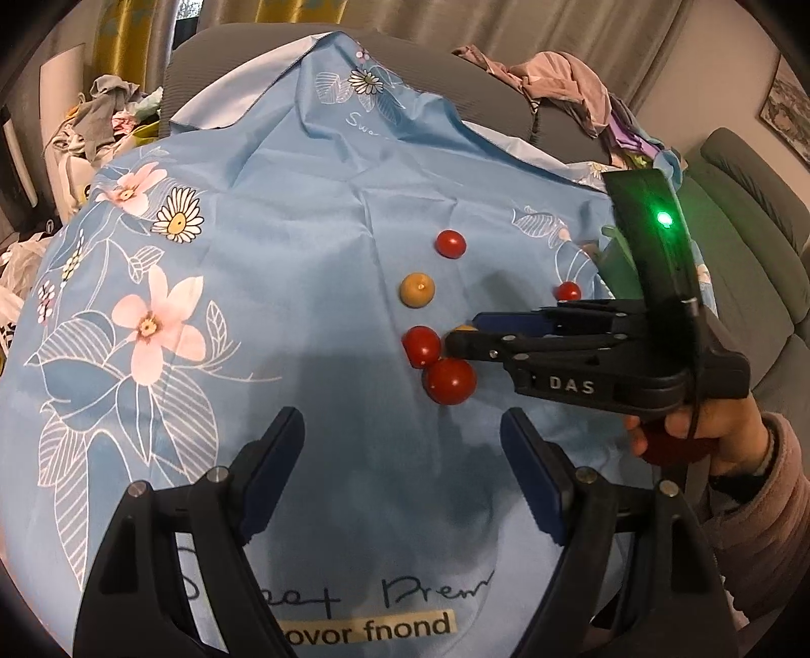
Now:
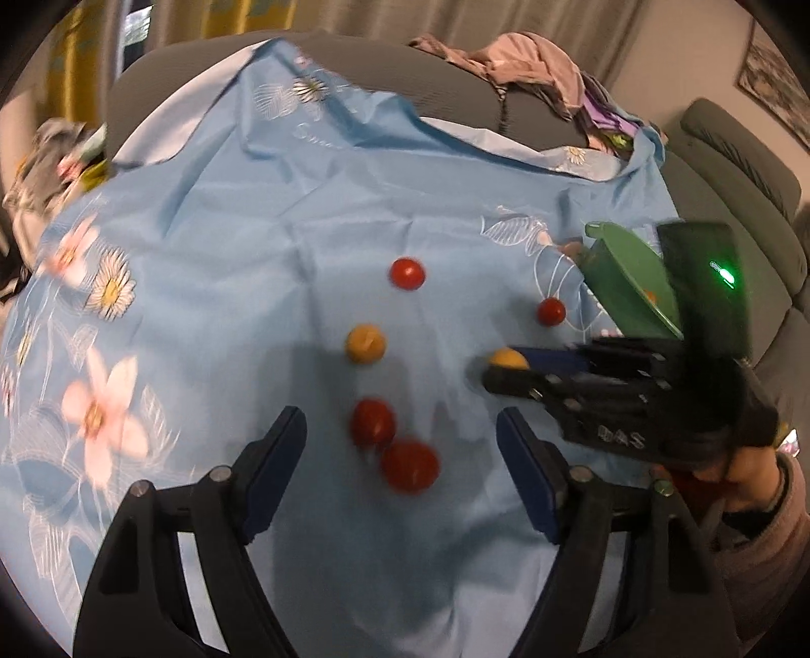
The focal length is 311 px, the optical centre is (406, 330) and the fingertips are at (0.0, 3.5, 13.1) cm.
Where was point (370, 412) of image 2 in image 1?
[420, 337]
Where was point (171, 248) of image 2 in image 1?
[240, 195]
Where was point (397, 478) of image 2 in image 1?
[439, 387]
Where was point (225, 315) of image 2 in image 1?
[294, 249]
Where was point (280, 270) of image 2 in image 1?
[350, 219]
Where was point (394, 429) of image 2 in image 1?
[438, 354]
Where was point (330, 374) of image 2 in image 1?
[385, 307]
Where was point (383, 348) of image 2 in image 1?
[432, 293]
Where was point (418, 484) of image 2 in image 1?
[457, 392]
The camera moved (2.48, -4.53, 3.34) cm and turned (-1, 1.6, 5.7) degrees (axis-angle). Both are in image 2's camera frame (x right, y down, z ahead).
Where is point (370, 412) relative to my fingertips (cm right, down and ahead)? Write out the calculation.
Match in image 1: (420, 337)
Lens distortion: small
Corrected for the turn = (420, 337) rotated by (1, -1.6, -5.7) degrees = (412, 331)
Disparity in y = 331 - 412 = -81 px
Pixels from centre = 331 - 330 = 1 px
Depth = (focal length * move down - pixels from centre * move ahead) / disparity = (311 * (-4.53) - 1 * 3.34) / (-81) = (-1408.83 - 3.34) / (-81) = -1412.17 / (-81) = 17.4 cm
Right of the camera = (x - centre x) * depth / focal length = (370 - 406) * 17.4 / 311 = -2.0 cm
Down from the camera = (y - centre y) * depth / focal length = (412 - 330) * 17.4 / 311 = 4.6 cm
Offset = (right, down, depth) - fingertips = (-2.0, 4.6, 17.4) - (0.0, 3.5, 13.1) = (-2.0, 1.1, 4.3) cm
If I closed now, would that point be between the fingertips? no
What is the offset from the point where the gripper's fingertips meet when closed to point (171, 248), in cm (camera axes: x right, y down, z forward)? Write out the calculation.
Match in image 1: (240, 195)
Lens distortion: too large to triangulate
Estimated depth ≈ 19.8 cm
Right of the camera ≈ -19.6 cm
Down from the camera ≈ -6.9 cm
Offset = (right, down, depth) - fingertips = (-19.6, -6.9, 19.8) - (0.0, 3.5, 13.1) = (-19.6, -10.4, 6.7) cm
If I closed now, would that point be between the fingertips? no
